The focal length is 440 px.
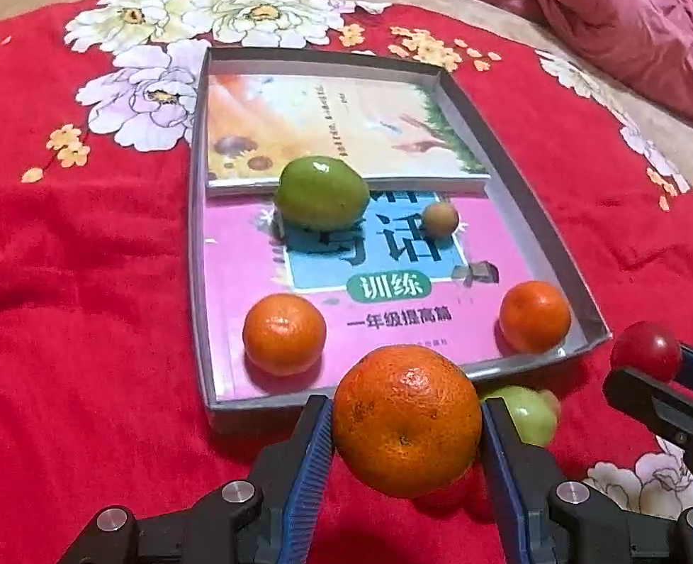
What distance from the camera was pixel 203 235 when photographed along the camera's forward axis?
244 mm

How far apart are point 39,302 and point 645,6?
0.850m

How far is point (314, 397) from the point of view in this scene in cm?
11.5

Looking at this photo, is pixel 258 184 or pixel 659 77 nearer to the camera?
pixel 258 184

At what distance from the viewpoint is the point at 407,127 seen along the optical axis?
33.7 centimetres

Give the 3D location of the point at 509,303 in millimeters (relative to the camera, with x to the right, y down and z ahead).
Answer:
(90, 12, 231)

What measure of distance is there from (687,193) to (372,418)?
0.519 m

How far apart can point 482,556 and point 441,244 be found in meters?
0.189

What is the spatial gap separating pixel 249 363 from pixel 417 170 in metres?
0.178

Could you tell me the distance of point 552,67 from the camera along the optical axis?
19.08 inches

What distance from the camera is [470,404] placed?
10.5 cm

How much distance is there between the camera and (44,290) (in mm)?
209

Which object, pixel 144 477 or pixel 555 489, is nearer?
pixel 555 489

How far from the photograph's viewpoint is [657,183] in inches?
15.20

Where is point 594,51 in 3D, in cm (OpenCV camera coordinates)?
(40.4, -40.1, 58.1)

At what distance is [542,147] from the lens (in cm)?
37.3

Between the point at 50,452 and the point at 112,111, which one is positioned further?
the point at 112,111

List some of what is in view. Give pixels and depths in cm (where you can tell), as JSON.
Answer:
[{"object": "red blanket", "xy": [29, 307]}, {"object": "large orange", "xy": [407, 422], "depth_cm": 9.9}]
